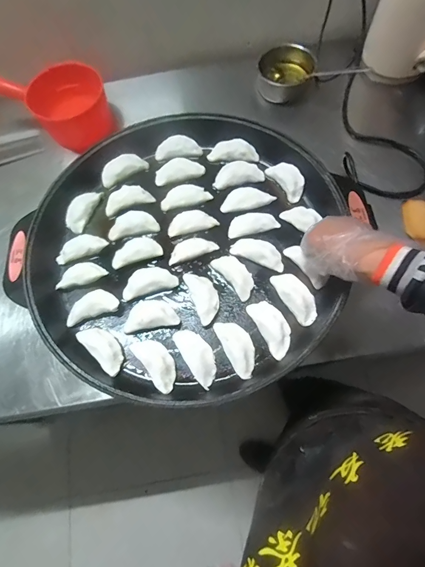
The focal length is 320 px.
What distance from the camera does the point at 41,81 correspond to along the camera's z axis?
2.193 feet

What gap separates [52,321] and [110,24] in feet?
2.22

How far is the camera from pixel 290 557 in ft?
0.86

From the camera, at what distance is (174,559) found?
3.891 feet

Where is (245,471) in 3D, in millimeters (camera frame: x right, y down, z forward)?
(126, 715, 1232)

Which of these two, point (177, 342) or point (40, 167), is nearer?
point (177, 342)

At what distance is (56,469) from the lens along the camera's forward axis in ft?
3.87

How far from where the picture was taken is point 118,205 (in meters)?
0.61

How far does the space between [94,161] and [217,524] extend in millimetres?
1308

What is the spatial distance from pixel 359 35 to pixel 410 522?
974mm

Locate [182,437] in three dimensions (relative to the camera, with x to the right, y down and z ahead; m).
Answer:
(-0.122, 0.616, 1.291)

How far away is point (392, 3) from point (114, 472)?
161.4 centimetres

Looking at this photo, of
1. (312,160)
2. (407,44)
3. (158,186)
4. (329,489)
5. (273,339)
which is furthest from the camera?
(407,44)

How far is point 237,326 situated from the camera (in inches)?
20.42

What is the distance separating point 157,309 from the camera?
0.53 metres

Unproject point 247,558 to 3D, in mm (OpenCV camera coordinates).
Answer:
(31, 241, 285)

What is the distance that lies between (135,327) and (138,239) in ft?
0.55

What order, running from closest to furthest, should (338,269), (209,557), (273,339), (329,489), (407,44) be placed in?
(329,489), (338,269), (273,339), (407,44), (209,557)

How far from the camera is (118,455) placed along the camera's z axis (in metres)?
1.26

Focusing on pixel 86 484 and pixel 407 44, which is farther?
pixel 86 484

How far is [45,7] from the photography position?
27.74 inches

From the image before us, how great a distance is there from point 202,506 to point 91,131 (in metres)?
1.33

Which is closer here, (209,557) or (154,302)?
(154,302)
